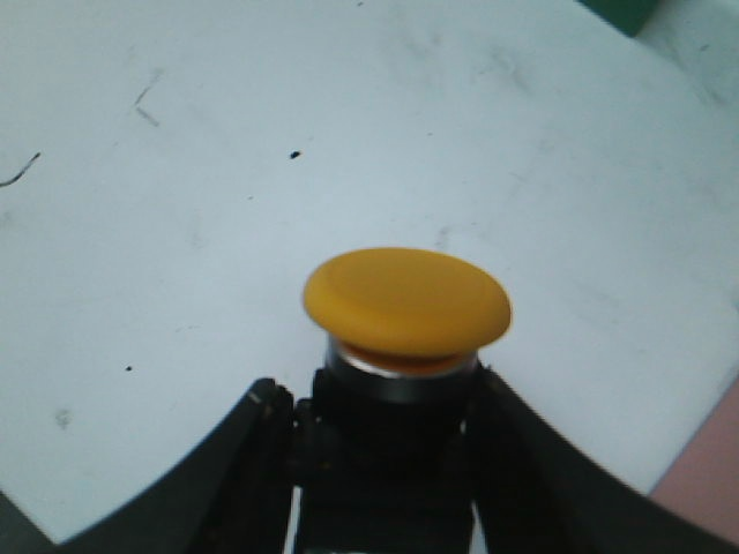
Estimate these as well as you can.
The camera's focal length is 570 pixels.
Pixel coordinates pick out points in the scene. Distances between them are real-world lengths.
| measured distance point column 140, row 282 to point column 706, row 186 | 30.7 cm |
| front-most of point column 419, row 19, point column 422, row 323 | point column 422, row 323 |
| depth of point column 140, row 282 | 30.9 cm |
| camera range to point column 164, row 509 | 7.0 cm |
